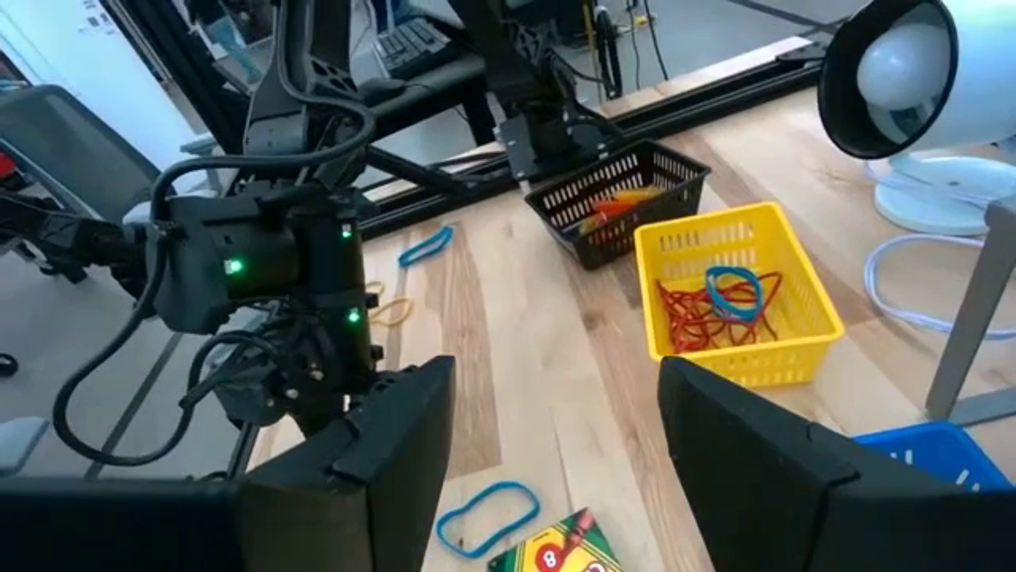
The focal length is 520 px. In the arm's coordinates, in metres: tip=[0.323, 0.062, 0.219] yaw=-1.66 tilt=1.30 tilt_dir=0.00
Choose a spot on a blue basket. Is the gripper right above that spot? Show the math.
Blue basket: at (937, 447)
Spot straight below the gripper: below the picture
Gap right in the picture ≈ 0.148 m
Gap up in the picture ≈ 0.076 m
Picture right, in the arm's axes = (cos(yaw), sin(yaw)) = (cos(-1.66), sin(-1.66)) = (-0.089, -0.996)
Picture up, in the arm's axes = (-sin(yaw), cos(yaw)) = (0.996, -0.089)
Move = gap right · picture right + gap up · picture up = 0.148 · (-0.089, -0.996) + 0.076 · (0.996, -0.089) = (0.063, -0.154) m
New position = tip + move = (0.323, 0.062) + (0.063, -0.154) = (0.386, -0.092) m
Distance to move = √(0.063² + (-0.154)²) = 0.166 m
Lined up (within 0.02 m)? 0.166 ≥ 0.02, so no
